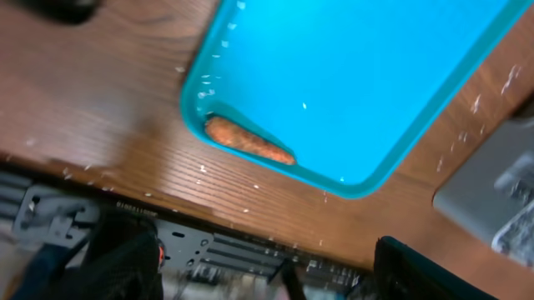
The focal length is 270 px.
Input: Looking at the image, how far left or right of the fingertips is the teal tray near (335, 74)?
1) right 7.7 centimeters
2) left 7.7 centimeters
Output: 1) right 7.7 centimeters
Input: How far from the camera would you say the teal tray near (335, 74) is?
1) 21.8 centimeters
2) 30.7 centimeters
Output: 2) 30.7 centimeters
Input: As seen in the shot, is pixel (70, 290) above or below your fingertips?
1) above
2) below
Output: 2) below
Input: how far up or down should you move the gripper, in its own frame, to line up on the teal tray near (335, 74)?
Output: up 1.5 centimeters
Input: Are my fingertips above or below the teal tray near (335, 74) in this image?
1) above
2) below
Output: 2) below
